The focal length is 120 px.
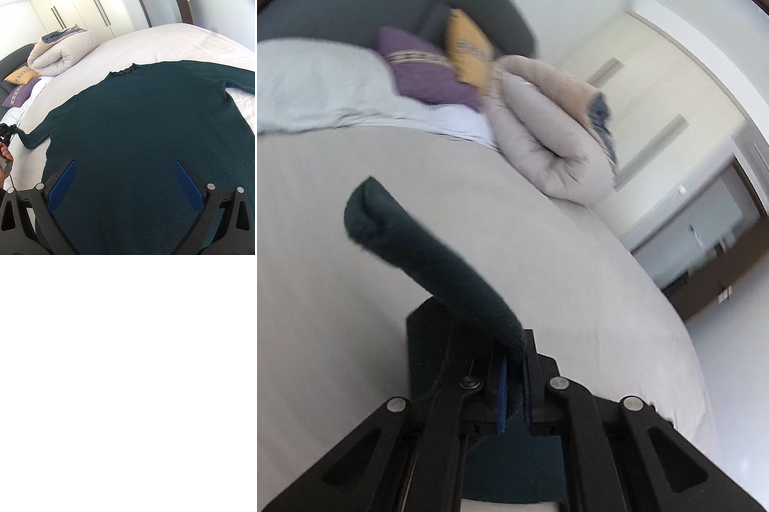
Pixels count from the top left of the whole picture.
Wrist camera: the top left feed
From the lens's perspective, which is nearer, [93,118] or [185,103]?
[185,103]

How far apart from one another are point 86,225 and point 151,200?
13.1 cm

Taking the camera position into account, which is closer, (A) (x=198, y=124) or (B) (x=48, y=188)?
(B) (x=48, y=188)

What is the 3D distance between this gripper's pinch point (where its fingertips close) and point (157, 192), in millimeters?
92

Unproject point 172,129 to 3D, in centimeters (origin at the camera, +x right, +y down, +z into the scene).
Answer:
(8.7, 0.4, 22.8)

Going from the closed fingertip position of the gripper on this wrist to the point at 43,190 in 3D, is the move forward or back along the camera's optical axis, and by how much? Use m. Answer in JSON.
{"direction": "back", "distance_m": 0.068}

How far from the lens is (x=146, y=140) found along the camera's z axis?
0.237m

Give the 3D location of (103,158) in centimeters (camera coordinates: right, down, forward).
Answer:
(-5.0, 6.4, 24.5)

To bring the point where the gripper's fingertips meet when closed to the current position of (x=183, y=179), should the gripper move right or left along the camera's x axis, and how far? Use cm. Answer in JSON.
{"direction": "right", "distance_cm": 4.8}

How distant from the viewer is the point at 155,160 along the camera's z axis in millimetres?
205

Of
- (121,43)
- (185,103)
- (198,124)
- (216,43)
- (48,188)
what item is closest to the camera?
(48,188)

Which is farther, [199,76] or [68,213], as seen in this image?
[199,76]

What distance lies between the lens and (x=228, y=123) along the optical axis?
0.589ft

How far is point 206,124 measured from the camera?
0.199 metres

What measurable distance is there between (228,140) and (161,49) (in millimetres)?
540

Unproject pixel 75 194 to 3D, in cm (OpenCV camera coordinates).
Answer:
(-10.8, 14.0, 20.8)

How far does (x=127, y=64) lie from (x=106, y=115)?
0.323m

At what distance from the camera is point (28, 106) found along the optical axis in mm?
770

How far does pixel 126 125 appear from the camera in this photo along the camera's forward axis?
0.912 ft

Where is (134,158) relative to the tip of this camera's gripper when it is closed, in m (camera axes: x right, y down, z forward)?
(0.014, 0.023, 0.092)

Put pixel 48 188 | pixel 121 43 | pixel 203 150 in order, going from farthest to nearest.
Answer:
pixel 121 43, pixel 203 150, pixel 48 188

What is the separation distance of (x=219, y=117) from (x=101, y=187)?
27.0 cm

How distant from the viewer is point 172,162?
0.625 feet

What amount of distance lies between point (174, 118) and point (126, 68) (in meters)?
0.322

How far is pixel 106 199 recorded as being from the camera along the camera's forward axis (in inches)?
7.42

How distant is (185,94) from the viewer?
0.264 meters
